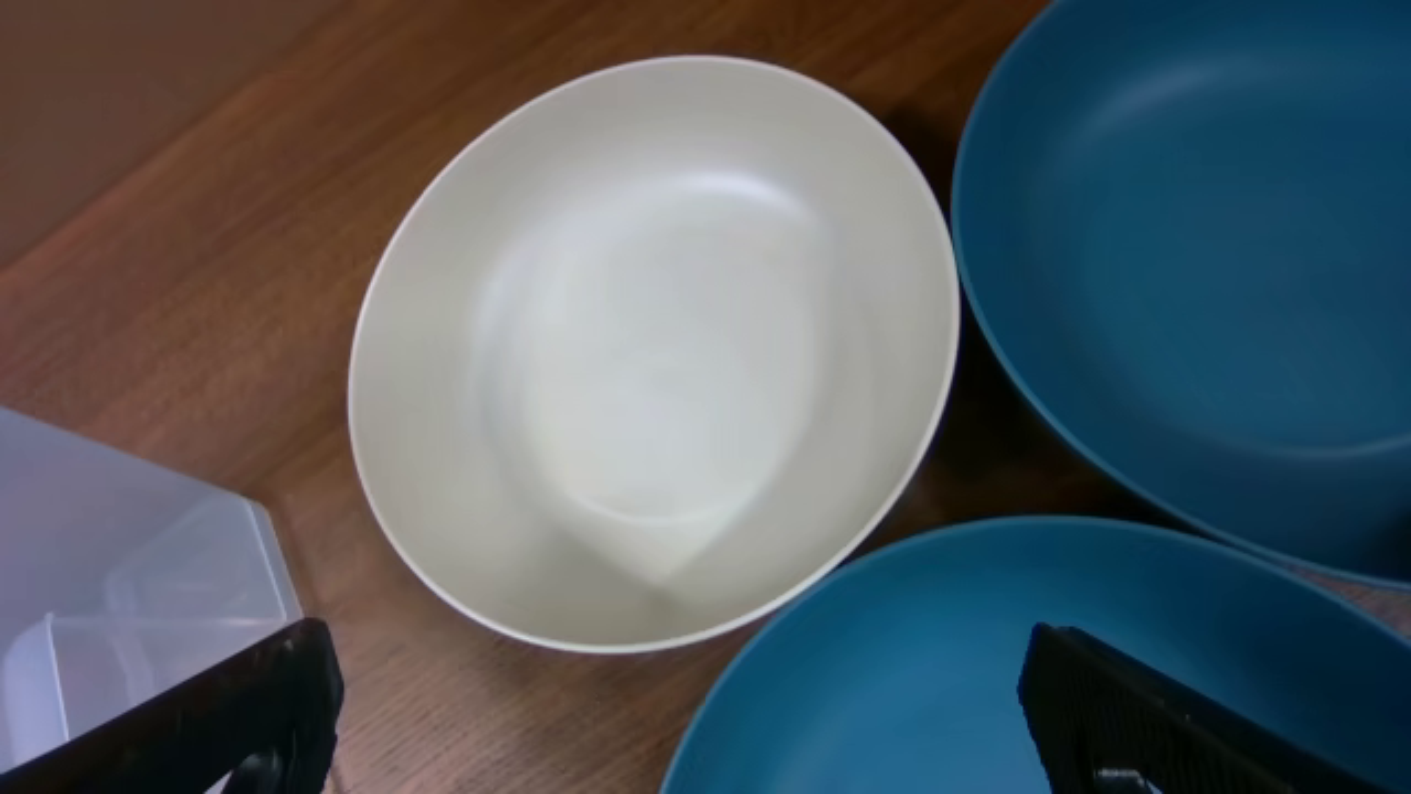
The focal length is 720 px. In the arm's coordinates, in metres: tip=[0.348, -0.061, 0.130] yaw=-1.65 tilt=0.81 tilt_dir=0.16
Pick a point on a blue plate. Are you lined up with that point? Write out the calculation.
Blue plate: pixel (865, 702)
Where the gripper would land if lowered straight down: (796, 657)
Offset right in the image ≈ 0.016 m
Offset up in the image ≈ -0.012 m
Image right, in the arm's axes = (cos(yaw), sin(yaw)) = (cos(-1.65), sin(-1.65)) = (-0.079, -0.997)
Image up, in the arm's axes = (-sin(yaw), cos(yaw)) = (0.997, -0.079)
Move = offset right × image right + offset up × image up = 0.016 × (-0.079, -0.997) + (-0.012) × (0.997, -0.079) = (-0.013, -0.015) m
Goal = tip + move = (0.348, -0.061) + (-0.013, -0.015) = (0.335, -0.076) m
Distance to move = √((-0.013)² + (-0.015)²) = 0.01985 m
Lined up (within 0.02 m)? 0.01985 < 0.02, so yes
